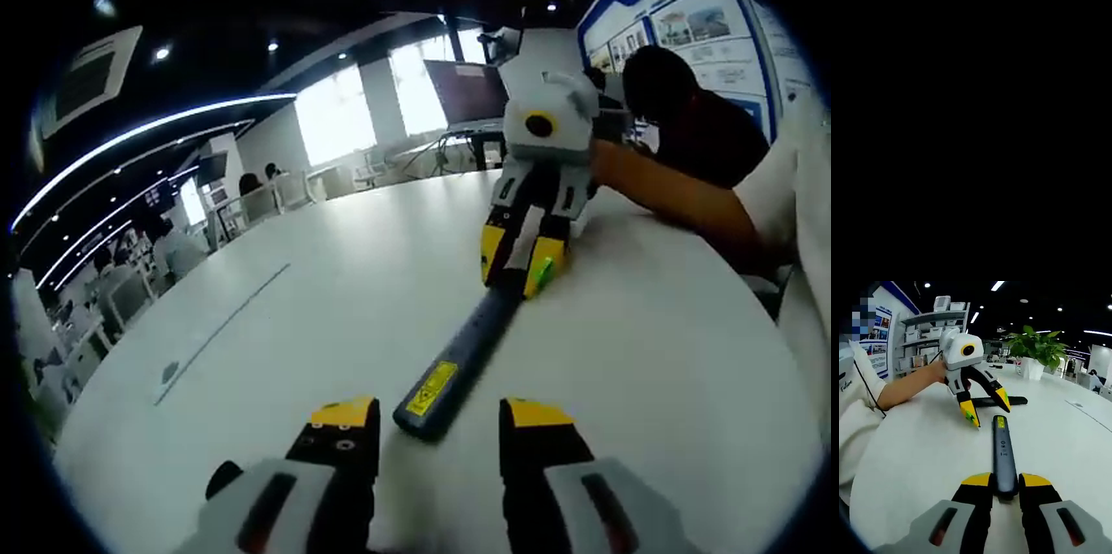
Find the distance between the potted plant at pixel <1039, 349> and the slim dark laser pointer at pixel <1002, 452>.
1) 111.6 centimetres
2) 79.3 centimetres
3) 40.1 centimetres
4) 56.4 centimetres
4
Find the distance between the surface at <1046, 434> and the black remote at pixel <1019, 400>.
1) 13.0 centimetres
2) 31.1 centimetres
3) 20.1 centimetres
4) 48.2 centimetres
1
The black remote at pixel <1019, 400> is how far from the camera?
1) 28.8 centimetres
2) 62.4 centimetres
1
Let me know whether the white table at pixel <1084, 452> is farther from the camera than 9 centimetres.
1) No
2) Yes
2
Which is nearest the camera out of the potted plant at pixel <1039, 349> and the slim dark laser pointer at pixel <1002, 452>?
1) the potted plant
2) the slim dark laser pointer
2
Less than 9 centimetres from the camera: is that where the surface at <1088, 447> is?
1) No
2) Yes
1
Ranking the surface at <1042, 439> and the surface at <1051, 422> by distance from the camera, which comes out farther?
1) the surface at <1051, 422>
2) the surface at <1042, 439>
1
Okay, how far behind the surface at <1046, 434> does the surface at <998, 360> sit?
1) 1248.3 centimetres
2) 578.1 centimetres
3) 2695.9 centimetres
2
